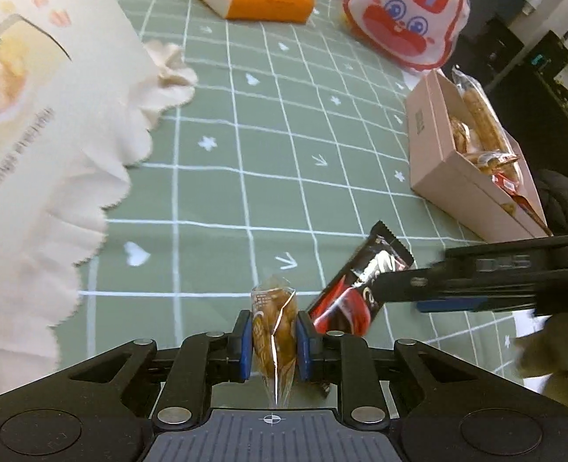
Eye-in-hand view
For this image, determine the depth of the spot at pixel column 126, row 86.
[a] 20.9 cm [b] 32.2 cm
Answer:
[a] 20.9 cm
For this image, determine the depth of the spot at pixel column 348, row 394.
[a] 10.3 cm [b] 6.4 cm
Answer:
[b] 6.4 cm
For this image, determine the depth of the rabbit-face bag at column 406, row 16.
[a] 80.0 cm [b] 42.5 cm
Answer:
[b] 42.5 cm
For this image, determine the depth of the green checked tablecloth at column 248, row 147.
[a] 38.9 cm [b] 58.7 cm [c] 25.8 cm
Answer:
[c] 25.8 cm
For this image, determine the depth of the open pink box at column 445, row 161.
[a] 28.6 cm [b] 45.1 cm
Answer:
[a] 28.6 cm
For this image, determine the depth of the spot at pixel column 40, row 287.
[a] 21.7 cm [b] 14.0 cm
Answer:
[b] 14.0 cm
